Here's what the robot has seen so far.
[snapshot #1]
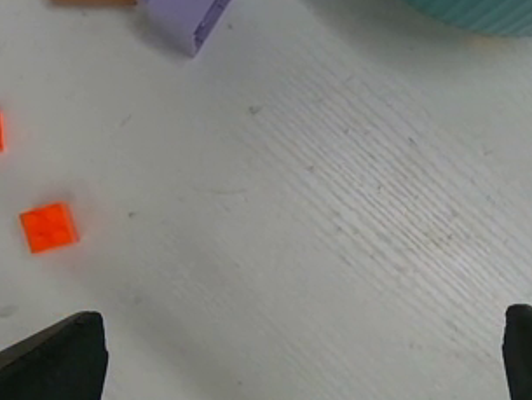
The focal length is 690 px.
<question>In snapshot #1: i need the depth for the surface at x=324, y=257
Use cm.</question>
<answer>28.1 cm</answer>
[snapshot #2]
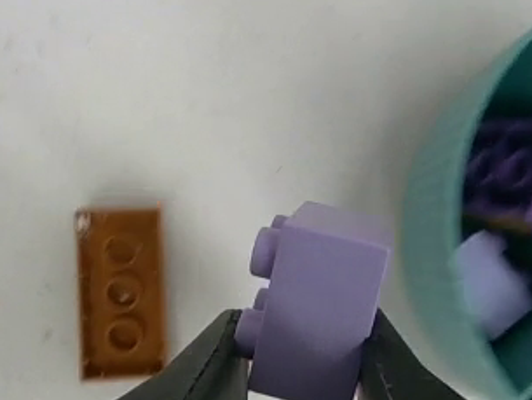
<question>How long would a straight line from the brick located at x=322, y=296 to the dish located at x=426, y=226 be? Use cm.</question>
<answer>9.3 cm</answer>
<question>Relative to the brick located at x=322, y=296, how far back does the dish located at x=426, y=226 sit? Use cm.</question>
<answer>8.3 cm</answer>
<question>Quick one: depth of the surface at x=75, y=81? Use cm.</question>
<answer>27.6 cm</answer>
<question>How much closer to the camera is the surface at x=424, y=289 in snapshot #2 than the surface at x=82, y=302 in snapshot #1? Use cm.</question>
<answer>4.9 cm</answer>
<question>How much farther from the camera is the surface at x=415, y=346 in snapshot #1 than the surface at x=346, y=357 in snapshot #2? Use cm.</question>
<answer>15.7 cm</answer>
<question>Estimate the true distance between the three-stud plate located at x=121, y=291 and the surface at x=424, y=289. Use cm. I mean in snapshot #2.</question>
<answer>11.3 cm</answer>
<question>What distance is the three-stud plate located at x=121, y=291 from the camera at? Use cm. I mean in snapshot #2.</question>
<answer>26.3 cm</answer>
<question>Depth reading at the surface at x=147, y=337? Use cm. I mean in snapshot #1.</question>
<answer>27.5 cm</answer>
